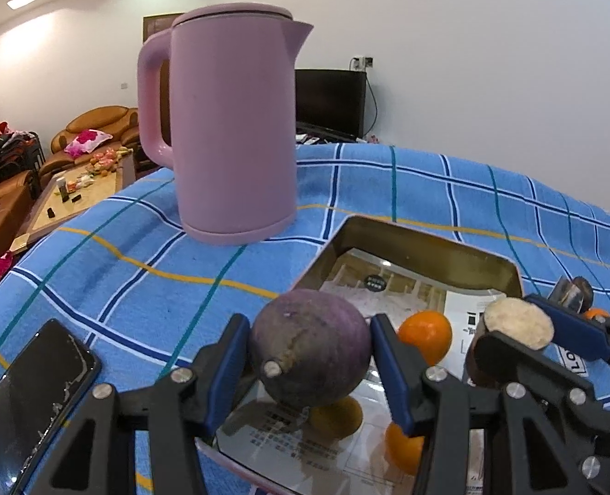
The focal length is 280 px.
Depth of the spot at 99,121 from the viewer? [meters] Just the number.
2.500
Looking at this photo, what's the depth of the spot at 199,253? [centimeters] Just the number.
25.5
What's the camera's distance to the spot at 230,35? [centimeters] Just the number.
17.1
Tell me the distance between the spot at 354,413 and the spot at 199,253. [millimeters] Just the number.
199
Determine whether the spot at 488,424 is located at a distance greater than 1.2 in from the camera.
yes
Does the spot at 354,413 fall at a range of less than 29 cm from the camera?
yes
